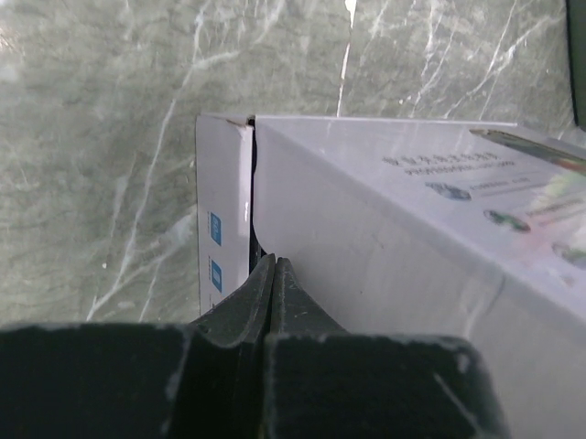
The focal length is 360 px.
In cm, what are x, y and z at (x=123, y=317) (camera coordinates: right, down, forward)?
(-10.2, 5.8, 21.4)

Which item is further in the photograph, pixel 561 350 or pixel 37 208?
pixel 37 208

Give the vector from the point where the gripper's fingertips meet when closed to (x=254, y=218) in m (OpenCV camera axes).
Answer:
(-0.012, -0.019, 0.025)

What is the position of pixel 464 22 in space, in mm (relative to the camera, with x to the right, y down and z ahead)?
(154, -178, 316)

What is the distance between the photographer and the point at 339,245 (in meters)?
0.13

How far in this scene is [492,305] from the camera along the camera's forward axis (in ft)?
0.30

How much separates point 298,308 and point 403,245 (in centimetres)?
4.0

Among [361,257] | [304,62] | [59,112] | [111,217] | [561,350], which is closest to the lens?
[561,350]

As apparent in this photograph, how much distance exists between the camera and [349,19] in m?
0.24

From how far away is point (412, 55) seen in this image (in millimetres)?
290

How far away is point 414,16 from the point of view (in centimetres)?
27.8

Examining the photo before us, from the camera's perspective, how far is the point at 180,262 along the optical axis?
0.23 meters

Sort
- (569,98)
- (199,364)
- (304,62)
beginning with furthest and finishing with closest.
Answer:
(569,98)
(304,62)
(199,364)

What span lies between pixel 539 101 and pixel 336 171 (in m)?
0.46

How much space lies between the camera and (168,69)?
18.7cm

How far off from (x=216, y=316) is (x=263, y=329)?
1.2 centimetres

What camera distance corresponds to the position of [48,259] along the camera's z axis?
0.18 metres

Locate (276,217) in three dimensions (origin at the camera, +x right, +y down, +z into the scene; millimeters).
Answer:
(-7, -2, 160)

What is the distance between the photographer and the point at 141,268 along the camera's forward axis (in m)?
0.21

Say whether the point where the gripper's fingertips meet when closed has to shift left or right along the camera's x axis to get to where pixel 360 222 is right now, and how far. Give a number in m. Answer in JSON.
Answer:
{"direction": "right", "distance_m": 0.029}

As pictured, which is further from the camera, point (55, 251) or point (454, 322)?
point (55, 251)

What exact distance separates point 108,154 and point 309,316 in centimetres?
15.1

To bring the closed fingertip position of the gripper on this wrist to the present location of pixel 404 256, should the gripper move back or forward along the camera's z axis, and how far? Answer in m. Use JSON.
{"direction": "back", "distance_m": 0.040}

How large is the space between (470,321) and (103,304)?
192mm

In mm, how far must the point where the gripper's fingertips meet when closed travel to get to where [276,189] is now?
32

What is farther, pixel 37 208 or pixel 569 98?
pixel 569 98

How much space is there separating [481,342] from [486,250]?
25 mm
